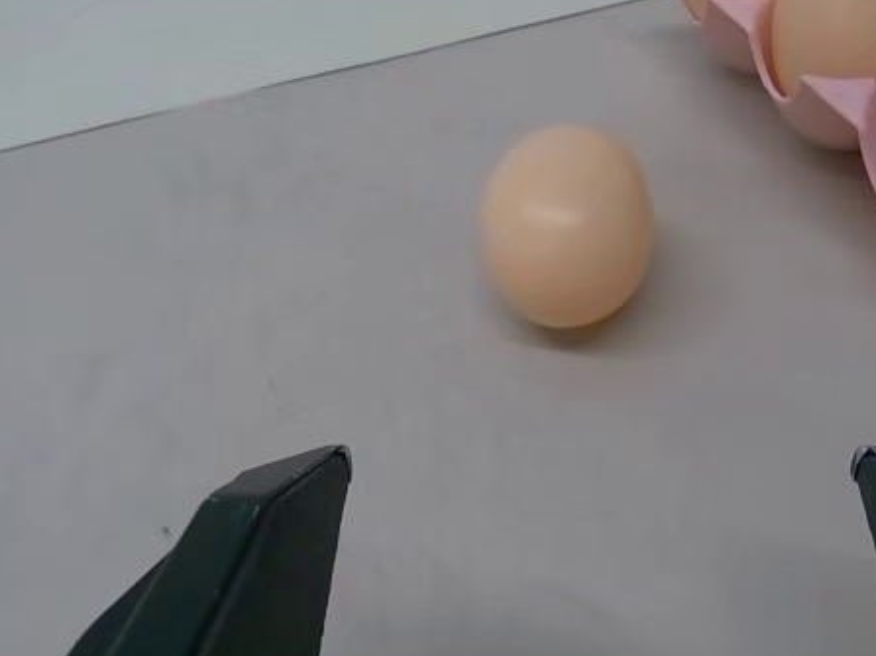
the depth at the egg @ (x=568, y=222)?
0.155 meters.
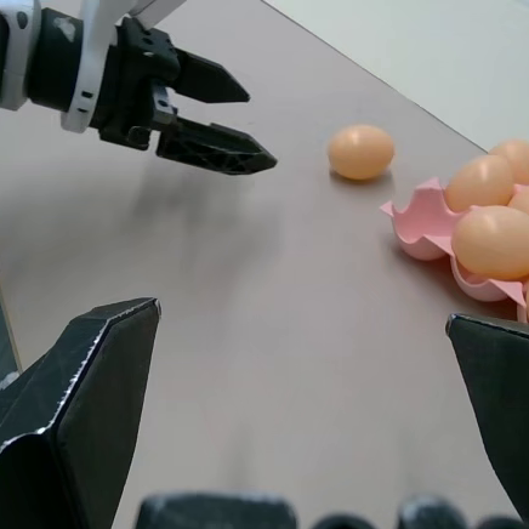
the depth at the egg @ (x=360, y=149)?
0.335 meters.
